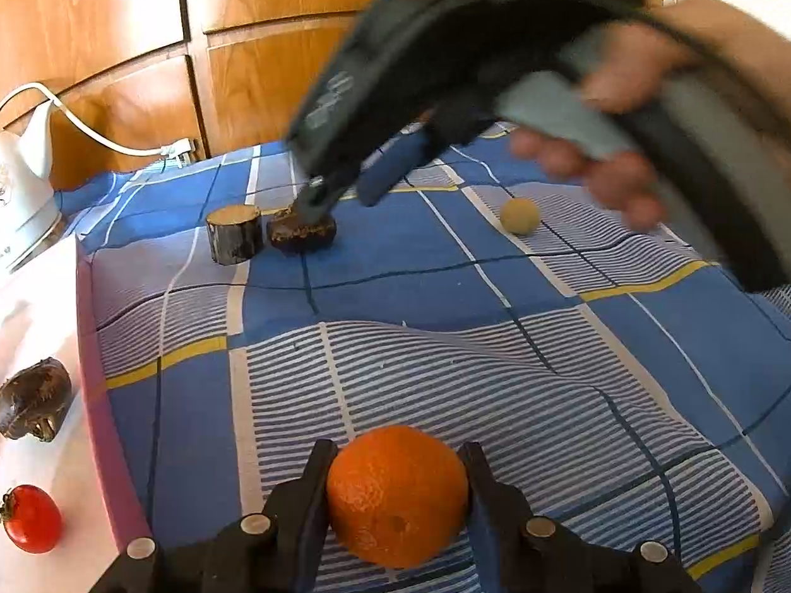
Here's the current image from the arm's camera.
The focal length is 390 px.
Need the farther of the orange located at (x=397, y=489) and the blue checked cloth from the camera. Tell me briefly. The blue checked cloth, by depth.
